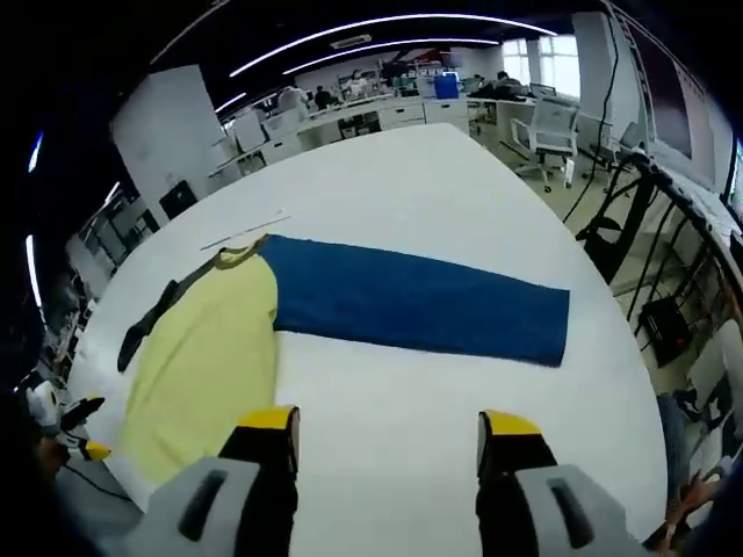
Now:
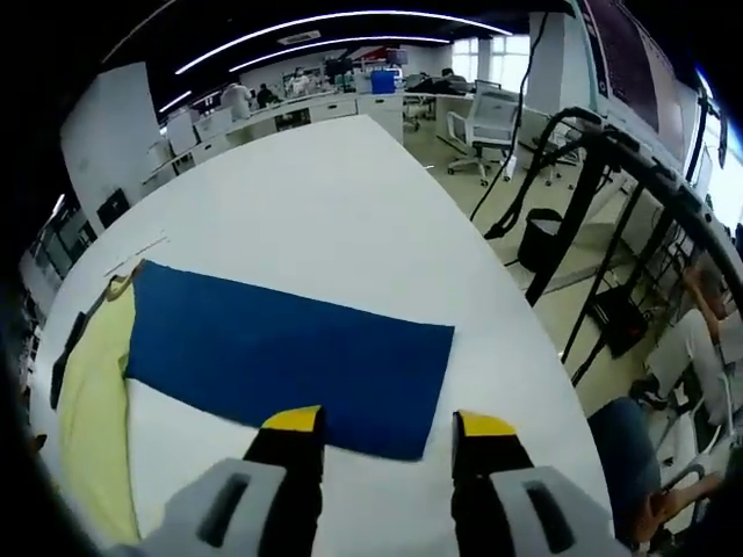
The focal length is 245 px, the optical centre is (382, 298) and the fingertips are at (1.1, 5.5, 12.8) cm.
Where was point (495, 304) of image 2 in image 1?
[583, 288]
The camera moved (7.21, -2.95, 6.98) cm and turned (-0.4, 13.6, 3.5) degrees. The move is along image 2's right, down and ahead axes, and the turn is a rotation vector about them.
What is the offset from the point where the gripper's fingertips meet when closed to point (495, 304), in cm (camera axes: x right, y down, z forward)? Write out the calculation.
Same point in image 1: (583, 288)
Lens distortion: too large to triangulate
Estimated depth ≈ 18.2 cm
Right of the camera ≈ 9.0 cm
Down from the camera ≈ 0.5 cm
From the fingertips = (right, down, depth) − fingertips = (9.0, 0.5, 18.2) − (1.1, 5.5, 12.8) = (7.9, -5.0, 5.4) cm
Between the fingers? no
